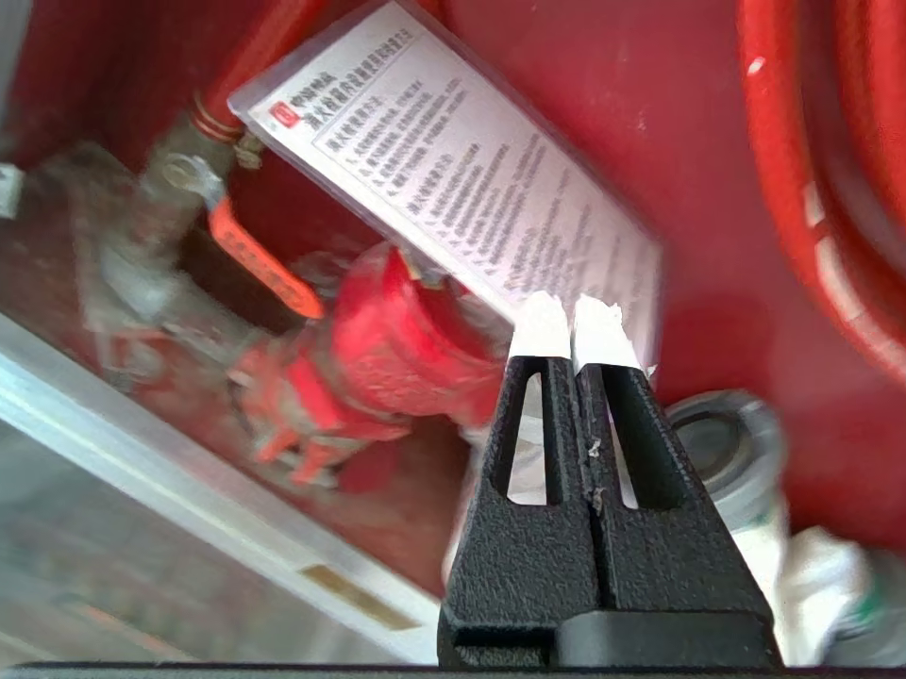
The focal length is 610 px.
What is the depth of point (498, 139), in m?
0.277
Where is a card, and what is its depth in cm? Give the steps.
Position in the image: (455, 160)
Opposite edges: (306, 43), (655, 339)
Span in pixels = √((655 - 306)² + (339 - 43)²) = 458 px
Physical span ≈ 18.7 cm
Distance from the camera = focal length · physical span / span in pixels = 610 · 18.7 / 458 = 24.9 cm
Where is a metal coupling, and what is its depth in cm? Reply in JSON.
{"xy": [725, 454], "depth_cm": 38.3}
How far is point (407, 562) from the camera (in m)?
0.462
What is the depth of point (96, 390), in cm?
36.5
